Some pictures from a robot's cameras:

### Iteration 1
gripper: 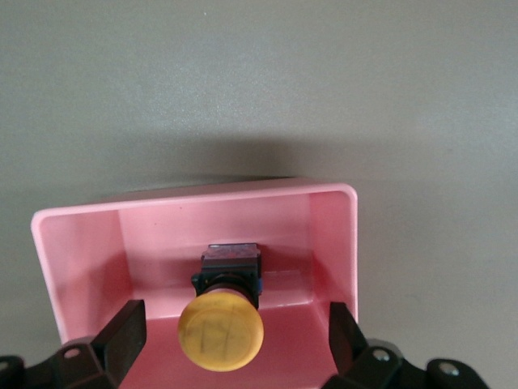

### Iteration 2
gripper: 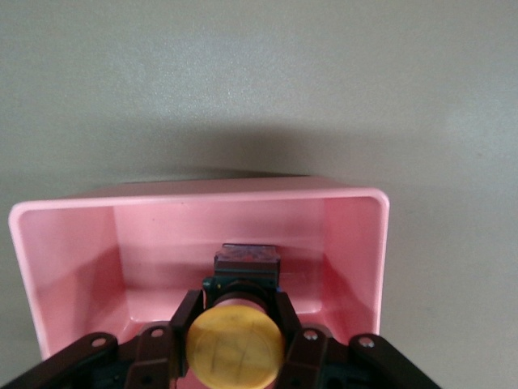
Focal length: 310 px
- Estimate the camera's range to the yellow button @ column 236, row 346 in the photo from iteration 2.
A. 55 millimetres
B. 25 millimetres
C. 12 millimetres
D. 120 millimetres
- D.
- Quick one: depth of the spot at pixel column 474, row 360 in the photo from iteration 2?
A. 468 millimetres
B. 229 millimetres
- B.
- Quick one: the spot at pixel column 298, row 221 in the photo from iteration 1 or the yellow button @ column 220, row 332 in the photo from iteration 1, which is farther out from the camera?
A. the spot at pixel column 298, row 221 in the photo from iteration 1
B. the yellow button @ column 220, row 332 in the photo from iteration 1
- A.
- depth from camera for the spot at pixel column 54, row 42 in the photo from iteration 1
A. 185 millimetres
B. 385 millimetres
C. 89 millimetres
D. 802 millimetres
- A.
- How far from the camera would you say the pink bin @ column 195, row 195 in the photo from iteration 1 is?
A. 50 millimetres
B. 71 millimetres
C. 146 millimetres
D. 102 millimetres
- C.
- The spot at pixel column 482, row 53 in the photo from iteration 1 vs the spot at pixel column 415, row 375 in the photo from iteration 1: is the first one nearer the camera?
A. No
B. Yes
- A.
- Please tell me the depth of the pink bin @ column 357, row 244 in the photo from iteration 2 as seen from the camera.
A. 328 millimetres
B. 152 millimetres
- B.
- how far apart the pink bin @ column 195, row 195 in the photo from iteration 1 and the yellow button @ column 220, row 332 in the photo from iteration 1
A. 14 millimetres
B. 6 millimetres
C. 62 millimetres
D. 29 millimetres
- C.
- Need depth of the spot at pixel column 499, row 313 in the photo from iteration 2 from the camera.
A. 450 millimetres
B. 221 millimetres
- B.
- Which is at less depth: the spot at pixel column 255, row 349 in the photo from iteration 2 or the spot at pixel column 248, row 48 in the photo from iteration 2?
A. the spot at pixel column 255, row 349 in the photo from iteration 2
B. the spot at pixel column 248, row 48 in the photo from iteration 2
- A.
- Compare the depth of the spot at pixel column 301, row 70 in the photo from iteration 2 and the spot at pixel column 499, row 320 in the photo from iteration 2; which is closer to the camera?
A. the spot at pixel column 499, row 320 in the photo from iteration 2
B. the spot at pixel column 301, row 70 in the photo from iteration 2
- B.
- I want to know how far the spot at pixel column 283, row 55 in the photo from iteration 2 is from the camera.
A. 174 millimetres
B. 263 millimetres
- A.
